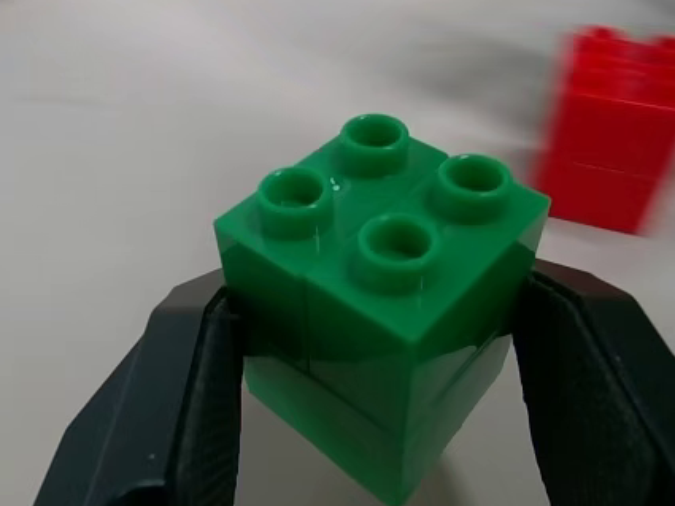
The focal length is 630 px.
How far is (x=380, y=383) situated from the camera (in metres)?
0.078

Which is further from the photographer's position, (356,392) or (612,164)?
(612,164)

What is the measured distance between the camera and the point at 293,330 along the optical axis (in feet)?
0.280

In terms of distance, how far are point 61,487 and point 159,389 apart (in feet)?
0.044

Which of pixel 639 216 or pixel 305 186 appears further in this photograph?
pixel 639 216

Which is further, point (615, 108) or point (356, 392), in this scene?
point (615, 108)

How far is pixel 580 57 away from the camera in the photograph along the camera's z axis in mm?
152

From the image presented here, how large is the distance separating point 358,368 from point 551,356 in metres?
0.027

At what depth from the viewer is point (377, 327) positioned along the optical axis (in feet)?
0.236

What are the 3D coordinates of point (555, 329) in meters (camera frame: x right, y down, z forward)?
(0.029, 0.010, 0.085)

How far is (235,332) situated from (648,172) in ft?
0.362

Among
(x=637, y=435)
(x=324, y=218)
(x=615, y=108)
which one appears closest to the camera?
(x=637, y=435)

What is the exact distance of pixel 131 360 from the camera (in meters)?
0.072

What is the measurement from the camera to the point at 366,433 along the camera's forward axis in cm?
9.0

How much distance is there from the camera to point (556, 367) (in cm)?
8.3

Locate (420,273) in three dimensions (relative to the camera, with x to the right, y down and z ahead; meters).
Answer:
(0.010, 0.002, 0.073)

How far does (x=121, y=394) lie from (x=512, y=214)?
54mm

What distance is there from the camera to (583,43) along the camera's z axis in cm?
15.7

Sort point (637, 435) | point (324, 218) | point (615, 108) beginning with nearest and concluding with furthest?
1. point (637, 435)
2. point (324, 218)
3. point (615, 108)

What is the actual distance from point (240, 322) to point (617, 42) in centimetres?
12.3

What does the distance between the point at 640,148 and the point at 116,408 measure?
13.0 centimetres

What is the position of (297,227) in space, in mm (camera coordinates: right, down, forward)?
(-5, -3, 80)

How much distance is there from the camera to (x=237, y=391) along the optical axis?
0.294 ft
